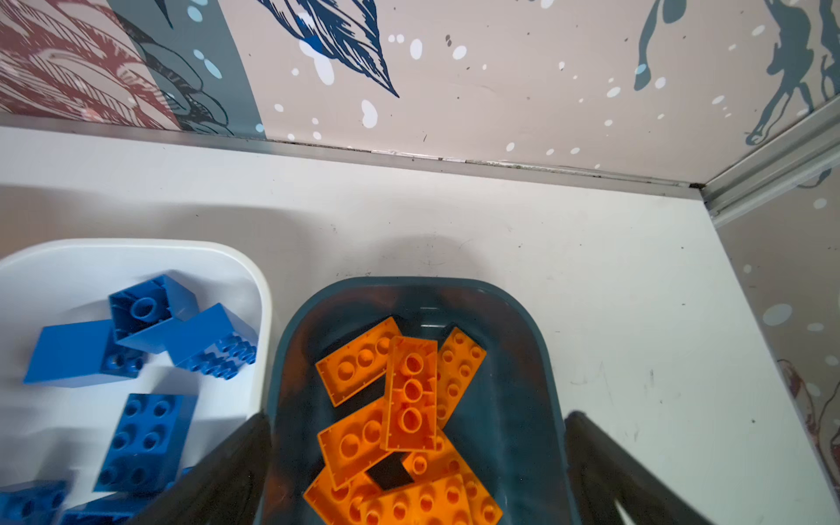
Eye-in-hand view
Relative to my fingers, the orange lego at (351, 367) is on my left.
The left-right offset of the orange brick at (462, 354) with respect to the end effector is 1.4 inches to the right.
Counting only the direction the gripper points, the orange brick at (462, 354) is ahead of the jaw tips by 4.4 inches.
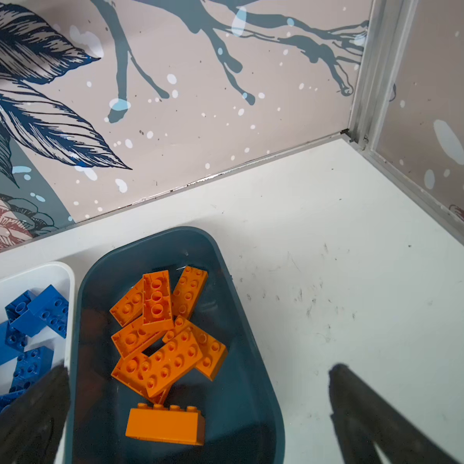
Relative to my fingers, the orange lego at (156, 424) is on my left.
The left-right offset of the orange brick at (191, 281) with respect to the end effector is 0.3 inches to the left.
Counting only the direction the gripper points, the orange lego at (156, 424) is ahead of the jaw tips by 2.7 inches.
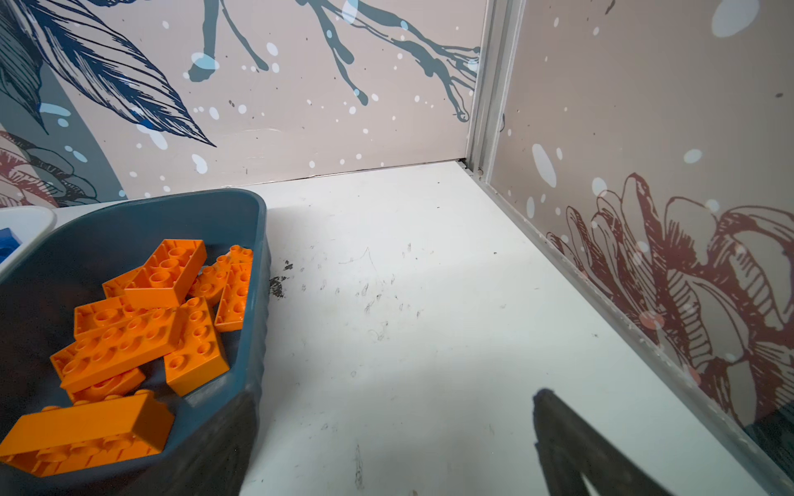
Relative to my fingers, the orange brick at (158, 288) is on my left.
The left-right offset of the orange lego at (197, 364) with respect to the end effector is 5.2 inches to the left.
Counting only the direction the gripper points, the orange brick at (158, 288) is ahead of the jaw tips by 4.5 inches.
